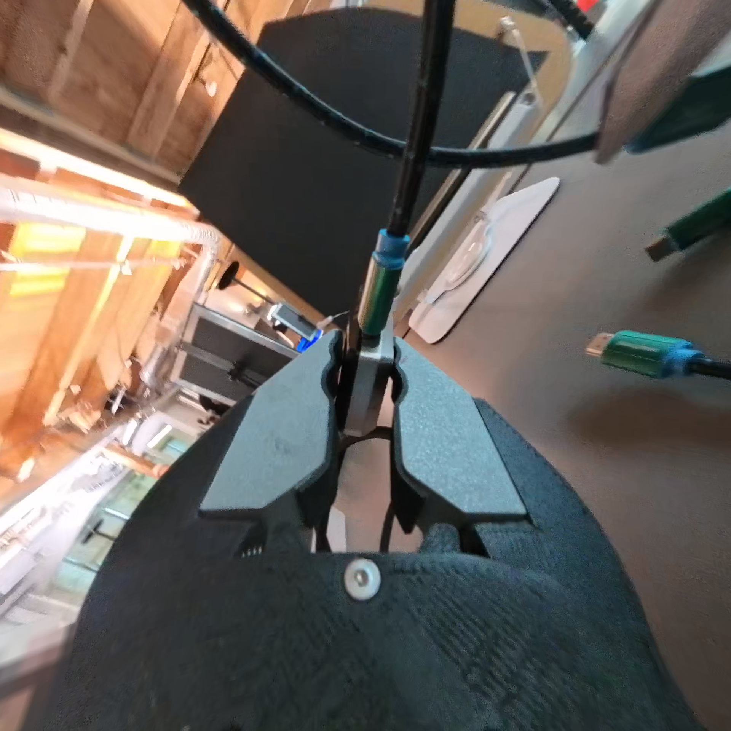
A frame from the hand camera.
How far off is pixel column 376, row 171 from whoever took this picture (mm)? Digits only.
308
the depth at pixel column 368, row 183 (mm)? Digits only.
311
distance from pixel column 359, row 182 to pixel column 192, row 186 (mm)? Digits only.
319
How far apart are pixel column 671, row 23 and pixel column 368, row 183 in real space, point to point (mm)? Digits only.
260
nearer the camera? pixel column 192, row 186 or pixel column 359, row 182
pixel column 359, row 182
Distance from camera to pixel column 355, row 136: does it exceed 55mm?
yes
